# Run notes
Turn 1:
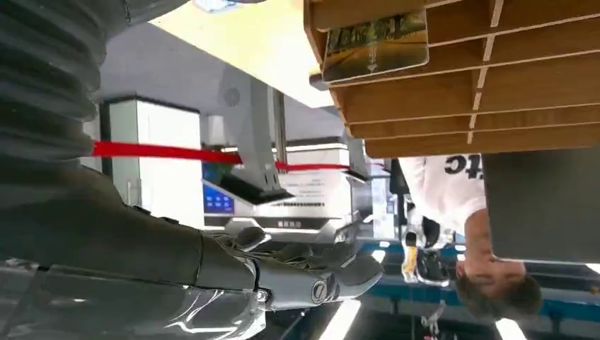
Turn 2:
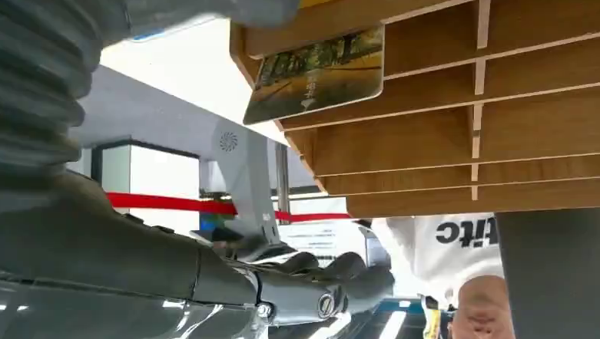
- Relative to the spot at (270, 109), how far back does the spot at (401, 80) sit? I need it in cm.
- 4.2 cm
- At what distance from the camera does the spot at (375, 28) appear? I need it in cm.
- 12.9 cm
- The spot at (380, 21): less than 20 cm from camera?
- Yes
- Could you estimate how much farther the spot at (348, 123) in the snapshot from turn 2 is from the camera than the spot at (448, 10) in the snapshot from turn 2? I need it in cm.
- 8.6 cm
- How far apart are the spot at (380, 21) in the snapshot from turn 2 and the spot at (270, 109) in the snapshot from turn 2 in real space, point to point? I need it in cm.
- 5.4 cm
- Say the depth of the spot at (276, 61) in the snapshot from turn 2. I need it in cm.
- 14.7 cm
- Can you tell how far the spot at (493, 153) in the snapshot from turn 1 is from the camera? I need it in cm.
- 30.3 cm
